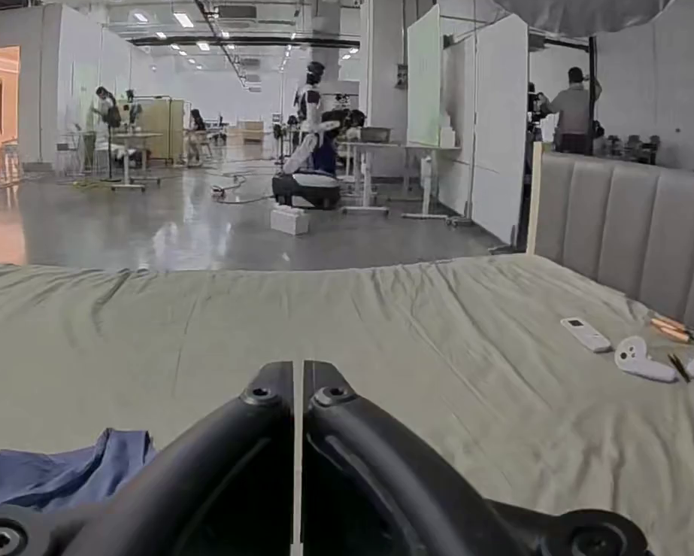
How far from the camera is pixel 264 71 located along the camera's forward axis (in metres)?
6.648

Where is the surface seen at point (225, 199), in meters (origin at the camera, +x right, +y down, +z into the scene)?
(-1.409, -0.883, 4.761)

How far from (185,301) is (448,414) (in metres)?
0.643

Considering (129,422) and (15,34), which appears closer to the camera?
(129,422)

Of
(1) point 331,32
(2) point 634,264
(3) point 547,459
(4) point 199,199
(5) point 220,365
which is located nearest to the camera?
(3) point 547,459

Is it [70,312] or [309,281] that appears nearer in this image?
[70,312]

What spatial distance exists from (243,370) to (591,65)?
1.733 meters

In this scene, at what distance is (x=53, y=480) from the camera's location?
41.2 centimetres

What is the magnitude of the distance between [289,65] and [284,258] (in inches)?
202.44

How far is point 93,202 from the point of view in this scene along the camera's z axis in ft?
14.086

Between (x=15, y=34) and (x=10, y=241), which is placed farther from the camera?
(x=15, y=34)

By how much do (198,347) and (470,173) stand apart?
3519 millimetres

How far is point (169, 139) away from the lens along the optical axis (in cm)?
629.9

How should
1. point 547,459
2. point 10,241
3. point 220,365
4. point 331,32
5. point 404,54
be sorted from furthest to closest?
point 331,32
point 404,54
point 10,241
point 220,365
point 547,459

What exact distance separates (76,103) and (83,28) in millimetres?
1357

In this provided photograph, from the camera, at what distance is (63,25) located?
4.977 m

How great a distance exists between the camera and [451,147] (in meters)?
3.918

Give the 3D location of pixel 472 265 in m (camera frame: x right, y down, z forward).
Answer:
(0.394, -0.030, 1.325)

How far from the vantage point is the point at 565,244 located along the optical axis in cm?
124.9

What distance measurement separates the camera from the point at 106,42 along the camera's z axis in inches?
228.45

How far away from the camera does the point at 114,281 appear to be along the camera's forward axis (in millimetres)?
1031

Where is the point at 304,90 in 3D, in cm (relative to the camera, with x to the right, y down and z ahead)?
(-42.8, -193.6, 413.3)

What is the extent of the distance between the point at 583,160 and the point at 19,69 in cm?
780.5
